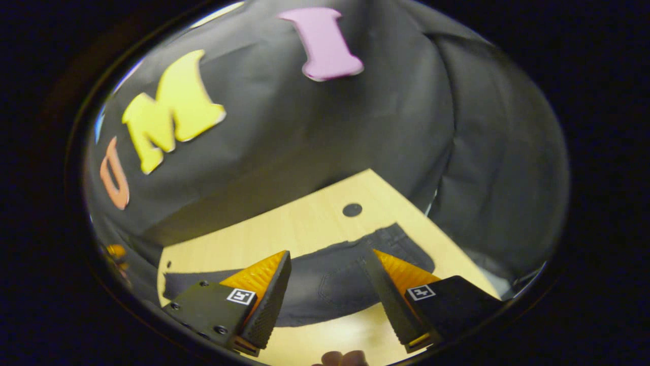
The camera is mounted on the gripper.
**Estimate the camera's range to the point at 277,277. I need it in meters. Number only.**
0.094

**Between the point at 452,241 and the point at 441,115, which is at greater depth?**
point at 452,241

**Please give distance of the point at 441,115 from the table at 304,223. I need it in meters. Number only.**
0.671

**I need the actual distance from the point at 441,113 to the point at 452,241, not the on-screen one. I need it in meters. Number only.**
0.818

